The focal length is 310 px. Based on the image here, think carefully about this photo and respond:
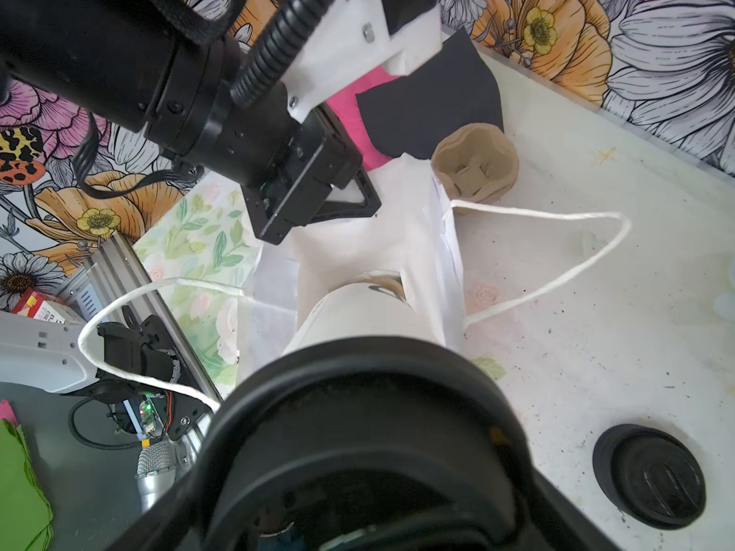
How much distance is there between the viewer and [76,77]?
11.2 centimetres

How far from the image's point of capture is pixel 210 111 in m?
0.139

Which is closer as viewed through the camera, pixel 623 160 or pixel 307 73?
pixel 307 73

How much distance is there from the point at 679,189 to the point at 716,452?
309 millimetres

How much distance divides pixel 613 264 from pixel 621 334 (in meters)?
0.089

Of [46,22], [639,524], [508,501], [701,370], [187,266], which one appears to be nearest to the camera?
[508,501]

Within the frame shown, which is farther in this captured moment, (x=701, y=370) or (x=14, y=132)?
(x=14, y=132)

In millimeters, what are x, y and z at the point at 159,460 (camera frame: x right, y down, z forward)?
(-289, 240, 408)

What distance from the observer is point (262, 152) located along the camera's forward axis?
0.159 meters

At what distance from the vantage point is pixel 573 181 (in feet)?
1.530

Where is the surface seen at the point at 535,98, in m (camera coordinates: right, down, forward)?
(0.275, -0.271, 0.527)

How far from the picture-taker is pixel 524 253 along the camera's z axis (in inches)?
17.53

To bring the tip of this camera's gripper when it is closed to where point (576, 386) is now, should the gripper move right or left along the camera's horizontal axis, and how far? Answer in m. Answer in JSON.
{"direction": "right", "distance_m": 0.259}

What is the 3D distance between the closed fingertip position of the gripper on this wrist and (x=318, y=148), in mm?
127

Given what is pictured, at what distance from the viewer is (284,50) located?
0.312 ft

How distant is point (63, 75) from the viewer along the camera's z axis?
11.1 cm

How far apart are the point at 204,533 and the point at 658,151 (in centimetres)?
63.5

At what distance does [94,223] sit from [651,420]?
35.91 inches

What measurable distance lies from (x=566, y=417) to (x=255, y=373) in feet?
1.403

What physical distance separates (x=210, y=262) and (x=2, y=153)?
302 millimetres

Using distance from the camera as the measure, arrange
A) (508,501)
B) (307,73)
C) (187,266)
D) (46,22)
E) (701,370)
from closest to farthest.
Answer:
(508,501), (46,22), (307,73), (701,370), (187,266)

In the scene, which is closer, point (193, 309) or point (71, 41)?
point (71, 41)

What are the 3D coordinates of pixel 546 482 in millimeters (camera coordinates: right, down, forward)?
(46, 50, 77)

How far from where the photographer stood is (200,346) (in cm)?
49.9

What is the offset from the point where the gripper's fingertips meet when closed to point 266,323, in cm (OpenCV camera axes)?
(-7.2, -2.1, 13.3)

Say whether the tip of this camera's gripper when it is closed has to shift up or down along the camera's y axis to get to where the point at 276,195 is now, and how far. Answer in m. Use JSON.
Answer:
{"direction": "up", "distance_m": 0.095}

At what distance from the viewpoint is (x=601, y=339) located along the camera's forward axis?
1.282ft
